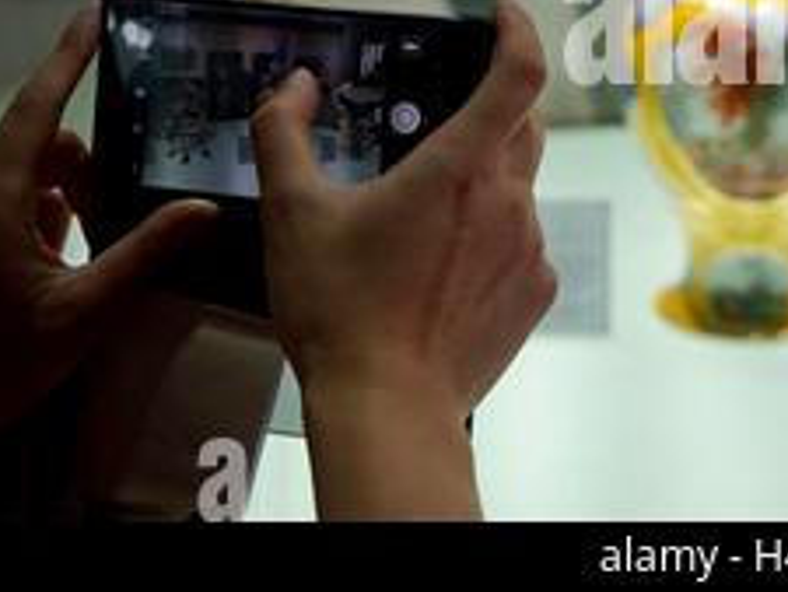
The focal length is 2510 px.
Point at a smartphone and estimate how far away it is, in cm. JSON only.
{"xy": [218, 96], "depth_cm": 91.0}
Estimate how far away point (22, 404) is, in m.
0.91
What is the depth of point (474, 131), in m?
0.85
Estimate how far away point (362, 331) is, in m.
0.84
